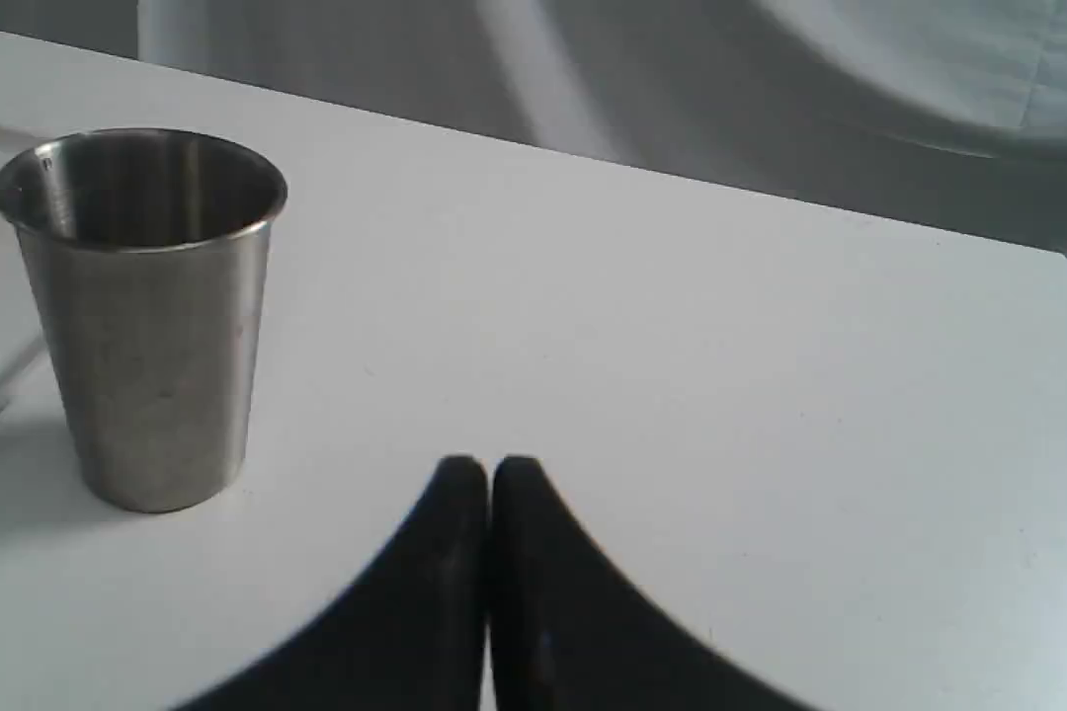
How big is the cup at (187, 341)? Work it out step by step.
Real size ≈ 13.8 cm
Edges: (119, 129), (232, 480)
Apparent size = sqrt((232 - 119)^2 + (480 - 129)^2) = 369 px
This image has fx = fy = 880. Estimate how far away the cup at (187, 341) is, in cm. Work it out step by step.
Distance from the camera = focal length * real size / apparent size = 880 * 13.8 / 369 = 32.9 cm
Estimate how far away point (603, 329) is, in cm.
49.7
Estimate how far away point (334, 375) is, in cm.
42.0
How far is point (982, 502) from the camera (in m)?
0.42
